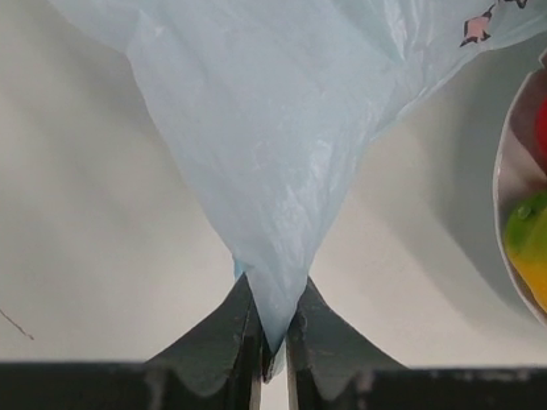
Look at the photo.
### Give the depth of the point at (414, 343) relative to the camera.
Its depth is about 295 mm.

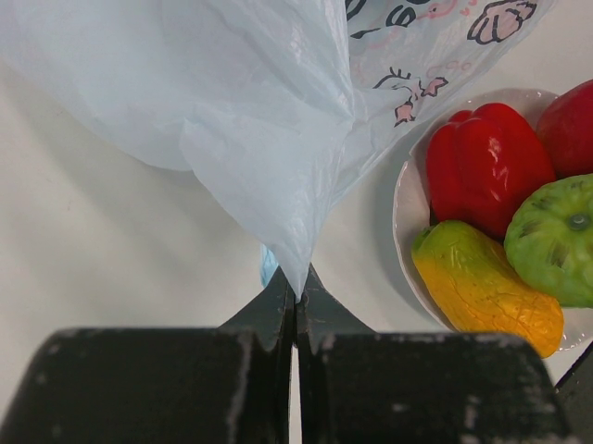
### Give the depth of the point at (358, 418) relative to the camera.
Its depth is about 30 mm.

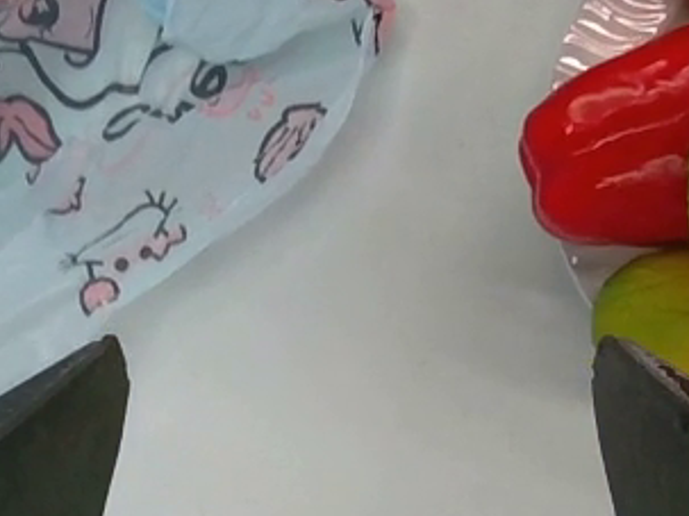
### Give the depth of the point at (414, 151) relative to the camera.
Its depth is about 408 mm.

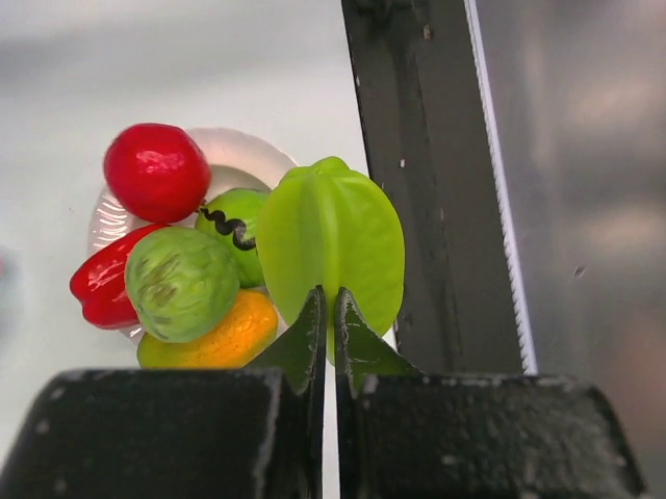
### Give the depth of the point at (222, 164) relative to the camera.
Its depth is about 358 mm.

